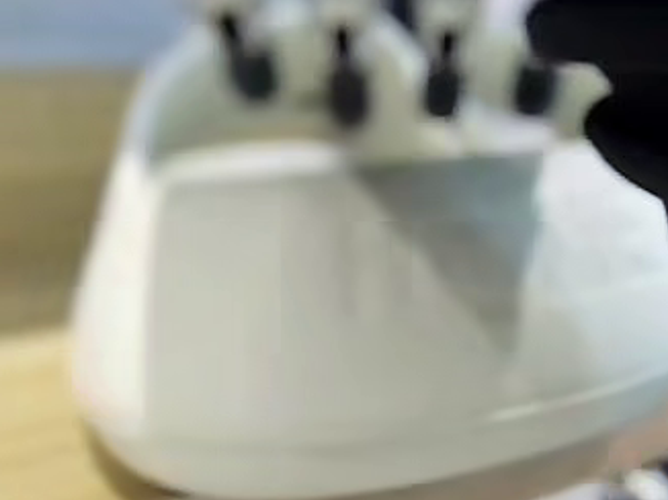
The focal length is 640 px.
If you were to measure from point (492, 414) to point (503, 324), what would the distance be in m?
0.017

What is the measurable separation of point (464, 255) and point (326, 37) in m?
0.074

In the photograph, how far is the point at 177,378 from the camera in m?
0.123

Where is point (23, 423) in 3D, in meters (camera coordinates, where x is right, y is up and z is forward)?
(-0.070, -0.040, 0.163)

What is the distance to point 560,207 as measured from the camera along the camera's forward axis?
0.123 m

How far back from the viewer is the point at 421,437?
0.381ft

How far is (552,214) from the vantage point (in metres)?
0.123

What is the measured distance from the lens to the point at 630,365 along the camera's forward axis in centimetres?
12.2

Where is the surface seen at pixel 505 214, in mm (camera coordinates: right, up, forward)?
(33, 7, 121)

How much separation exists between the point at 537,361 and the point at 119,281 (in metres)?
0.083

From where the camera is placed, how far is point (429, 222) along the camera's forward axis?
0.119 meters

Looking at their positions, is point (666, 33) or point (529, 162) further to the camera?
point (529, 162)

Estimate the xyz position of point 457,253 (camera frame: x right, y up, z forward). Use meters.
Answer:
(0.024, -0.001, 0.119)

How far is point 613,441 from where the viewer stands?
160 millimetres

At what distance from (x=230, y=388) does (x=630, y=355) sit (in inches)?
3.03

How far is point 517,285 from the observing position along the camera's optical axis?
0.394ft

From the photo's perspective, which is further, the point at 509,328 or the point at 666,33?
the point at 509,328

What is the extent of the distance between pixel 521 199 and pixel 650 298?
35 mm

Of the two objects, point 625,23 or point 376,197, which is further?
point 376,197

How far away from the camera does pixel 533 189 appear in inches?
4.82
